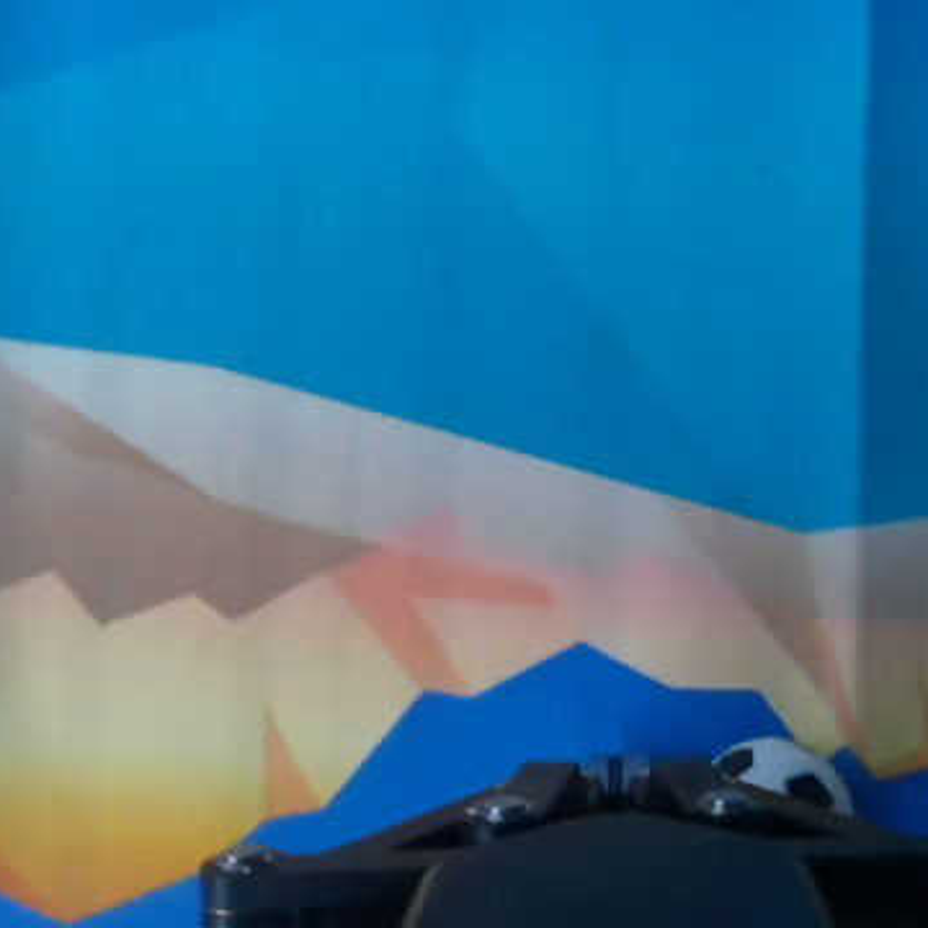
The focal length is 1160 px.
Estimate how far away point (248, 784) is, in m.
0.275
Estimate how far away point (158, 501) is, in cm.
28.1
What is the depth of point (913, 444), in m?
0.275
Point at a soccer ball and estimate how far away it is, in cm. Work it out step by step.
Location: (774, 764)
Edge pixels: (729, 749), (847, 787)
Size in the image = sqrt((847 - 729)**2 + (787 - 749)**2) = 124 px
Real size ~ 2.8 cm
Depth = focal length * real size / size in the image = 1160 * 2.8 / 124 = 26.2 cm
